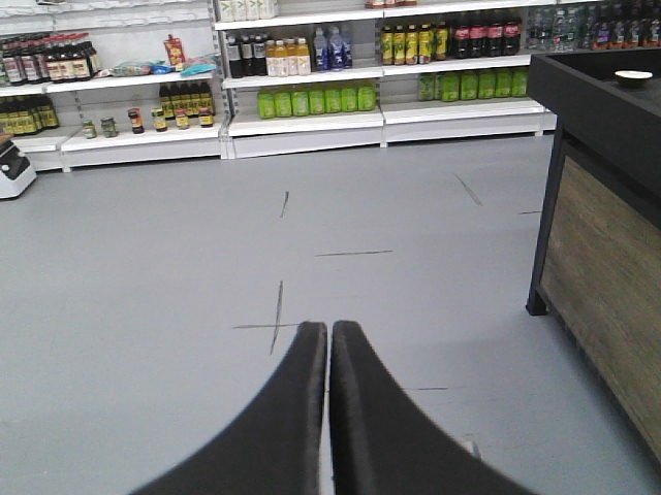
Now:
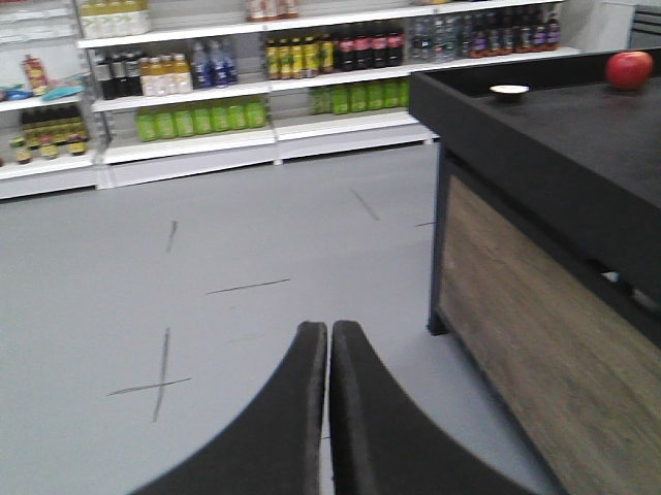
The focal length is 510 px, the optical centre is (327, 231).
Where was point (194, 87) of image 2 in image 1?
[312, 69]
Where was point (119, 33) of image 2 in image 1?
[251, 17]
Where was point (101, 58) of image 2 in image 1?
[232, 39]
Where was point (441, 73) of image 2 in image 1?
[564, 57]
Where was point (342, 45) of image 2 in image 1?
[457, 33]
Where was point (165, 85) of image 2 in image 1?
[287, 66]
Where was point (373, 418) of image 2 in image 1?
on the gripper
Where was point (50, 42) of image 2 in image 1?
[189, 24]
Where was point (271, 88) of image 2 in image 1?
[383, 73]
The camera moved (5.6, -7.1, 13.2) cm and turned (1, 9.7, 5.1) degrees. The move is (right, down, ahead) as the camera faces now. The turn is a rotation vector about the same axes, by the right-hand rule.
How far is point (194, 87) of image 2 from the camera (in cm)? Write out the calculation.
In image 1: (312, 69)
Lens distortion: small
Corrected for the turn = (312, 69) rotated by (-1, -9.7, -5.1) degrees = (210, 81)
Shift in x = 210 - 194 = 16 px
Pixels from centre = 210 - 327 = -117 px
Depth = (focal length * move right - pixels from centre * move ahead) / shift = (510 * 5.6 - (-117) * 13.2) / 16 = (2856 - (-1544.4)) / 16 = 4400.4 / 16 = 275.0 cm
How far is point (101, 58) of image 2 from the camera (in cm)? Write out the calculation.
In image 1: (232, 39)
Lens distortion: small
Corrected for the turn = (232, 39) rotated by (-1, -9.7, -5.1) degrees = (122, 53)
Shift in x = 122 - 101 = 21 px
Pixels from centre = 122 - 327 = -205 px
Depth = (focal length * move right - pixels from centre * move ahead) / shift = (510 * 5.6 - (-205) * 13.2) / 21 = (2856 - (-2706)) / 21 = 5562 / 21 = 264.9 cm
